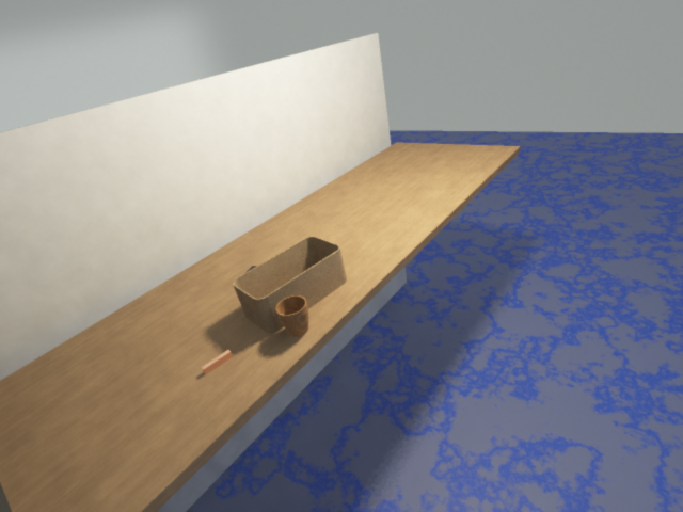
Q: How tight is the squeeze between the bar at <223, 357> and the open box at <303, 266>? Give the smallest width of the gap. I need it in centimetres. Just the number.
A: 9.4
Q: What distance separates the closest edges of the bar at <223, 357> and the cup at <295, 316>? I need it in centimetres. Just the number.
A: 12.8
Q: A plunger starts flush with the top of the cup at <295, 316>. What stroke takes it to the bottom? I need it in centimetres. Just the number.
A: 7.0
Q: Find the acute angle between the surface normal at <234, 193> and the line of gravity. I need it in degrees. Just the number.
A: 90
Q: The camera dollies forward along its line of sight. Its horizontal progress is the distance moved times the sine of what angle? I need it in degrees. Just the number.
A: 59
